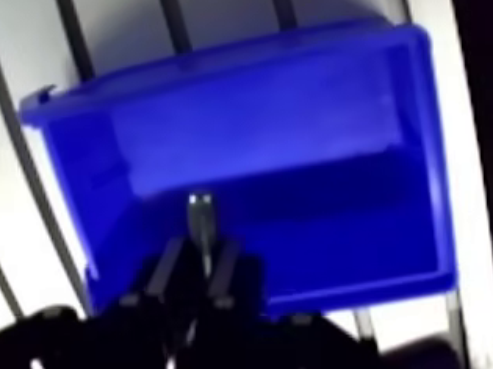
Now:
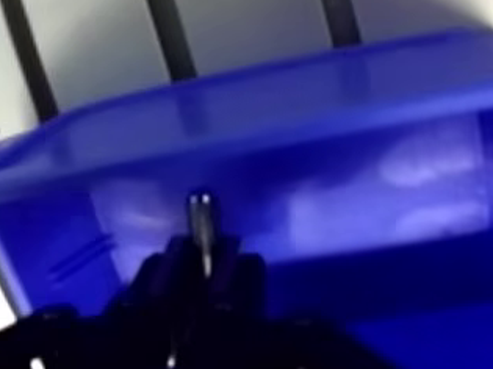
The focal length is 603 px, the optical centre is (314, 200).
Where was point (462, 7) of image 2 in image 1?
[364, 4]
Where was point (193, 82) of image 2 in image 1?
[190, 54]
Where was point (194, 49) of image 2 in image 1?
[191, 34]
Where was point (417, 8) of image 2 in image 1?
[334, 6]
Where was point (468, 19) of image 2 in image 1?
[368, 12]
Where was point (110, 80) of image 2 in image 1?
[133, 54]
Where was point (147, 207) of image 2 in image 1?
[156, 140]
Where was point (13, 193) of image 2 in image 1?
[93, 106]
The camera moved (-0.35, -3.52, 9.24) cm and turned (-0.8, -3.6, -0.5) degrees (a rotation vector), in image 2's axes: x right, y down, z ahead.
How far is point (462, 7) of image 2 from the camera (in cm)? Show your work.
Match in image 1: (364, 4)
Lens distortion: too large to triangulate
Depth by eye ≈ 16.1 cm
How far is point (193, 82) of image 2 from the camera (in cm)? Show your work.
Match in image 1: (190, 54)
Lens distortion: too large to triangulate
Depth by eye ≈ 17.2 cm
